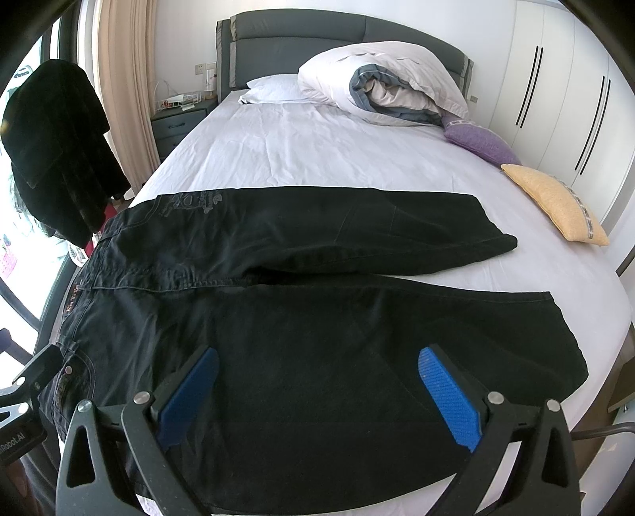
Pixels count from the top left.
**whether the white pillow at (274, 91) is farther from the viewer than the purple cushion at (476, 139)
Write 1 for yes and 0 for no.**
1

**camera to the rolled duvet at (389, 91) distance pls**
83.8 centimetres

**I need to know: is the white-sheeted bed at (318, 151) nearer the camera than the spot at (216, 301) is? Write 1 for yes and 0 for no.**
0

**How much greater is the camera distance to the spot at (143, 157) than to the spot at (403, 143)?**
63.2 centimetres

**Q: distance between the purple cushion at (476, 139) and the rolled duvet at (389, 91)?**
44.7 centimetres

